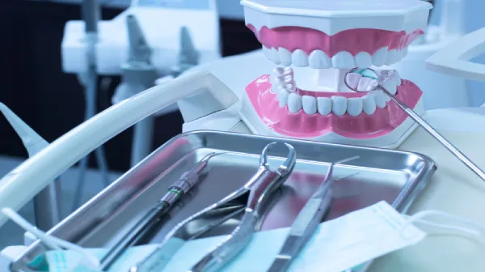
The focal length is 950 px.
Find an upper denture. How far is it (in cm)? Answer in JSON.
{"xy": [334, 40], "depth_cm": 59.0}
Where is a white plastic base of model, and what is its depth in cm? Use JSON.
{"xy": [336, 138], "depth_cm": 60.4}
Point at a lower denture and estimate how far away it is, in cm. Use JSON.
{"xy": [328, 121], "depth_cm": 61.0}
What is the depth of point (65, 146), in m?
0.521
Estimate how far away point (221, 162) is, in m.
0.586
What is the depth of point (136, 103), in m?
0.576
